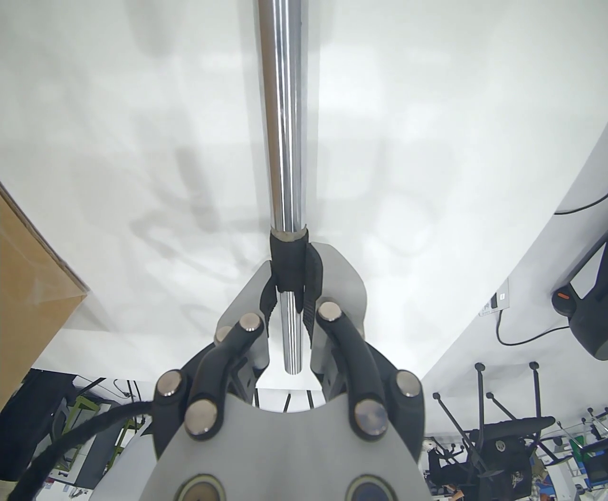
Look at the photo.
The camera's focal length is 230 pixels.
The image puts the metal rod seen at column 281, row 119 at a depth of 7 centimeters.
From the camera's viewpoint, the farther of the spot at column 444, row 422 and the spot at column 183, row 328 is the spot at column 444, row 422.
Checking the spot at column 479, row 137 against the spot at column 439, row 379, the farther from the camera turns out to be the spot at column 439, row 379.
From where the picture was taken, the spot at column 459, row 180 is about 10 centimeters away.
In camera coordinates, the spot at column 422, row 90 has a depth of 8 centimeters.
